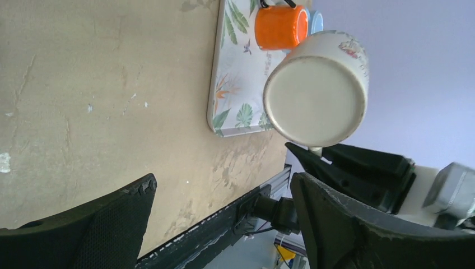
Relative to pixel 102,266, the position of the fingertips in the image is higher.
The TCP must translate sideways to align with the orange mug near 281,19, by 0.086 m right.
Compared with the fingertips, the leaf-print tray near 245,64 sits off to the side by 0.016 m right.
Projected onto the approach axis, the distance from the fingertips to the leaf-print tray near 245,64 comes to 0.356 m.
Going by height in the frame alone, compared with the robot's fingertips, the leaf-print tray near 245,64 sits higher.
